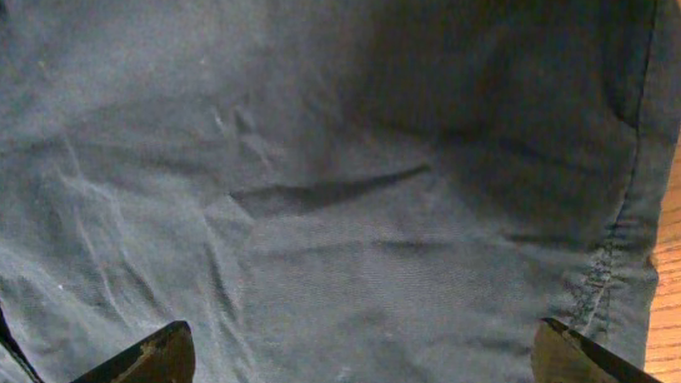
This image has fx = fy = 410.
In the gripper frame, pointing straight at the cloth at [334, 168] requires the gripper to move up.
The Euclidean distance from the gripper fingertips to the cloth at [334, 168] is 0.07 m.
